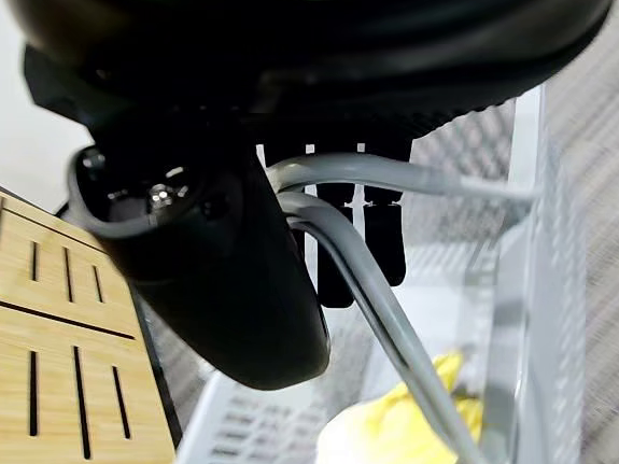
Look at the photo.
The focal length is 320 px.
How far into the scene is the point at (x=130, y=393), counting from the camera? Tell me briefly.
It's roughly 81.9 centimetres from the lens.
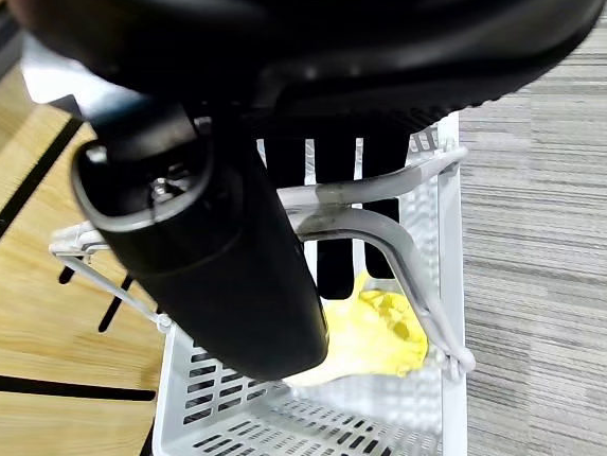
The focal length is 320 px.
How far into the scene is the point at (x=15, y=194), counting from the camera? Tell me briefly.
It's roughly 34.9 centimetres from the lens.
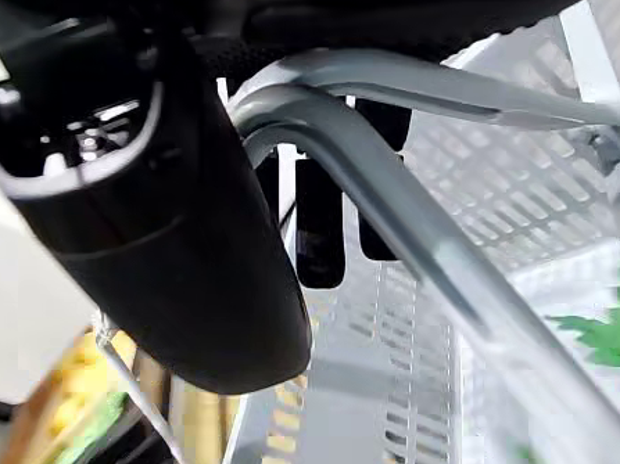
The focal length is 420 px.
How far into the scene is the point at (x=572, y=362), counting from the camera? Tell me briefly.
It's roughly 9.7 centimetres from the lens.
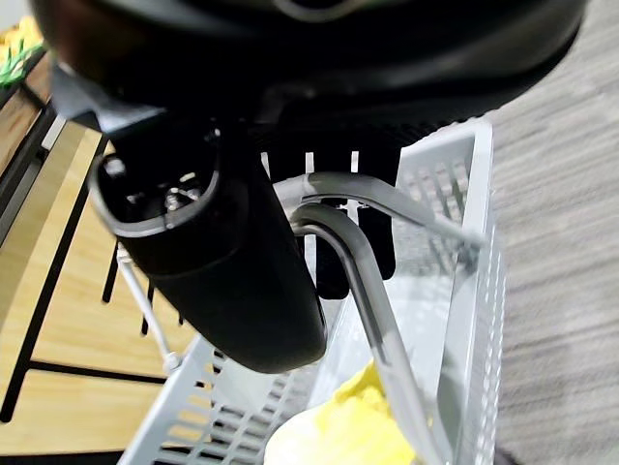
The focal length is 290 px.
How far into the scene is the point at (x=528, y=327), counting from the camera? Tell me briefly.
It's roughly 52.4 centimetres from the lens.
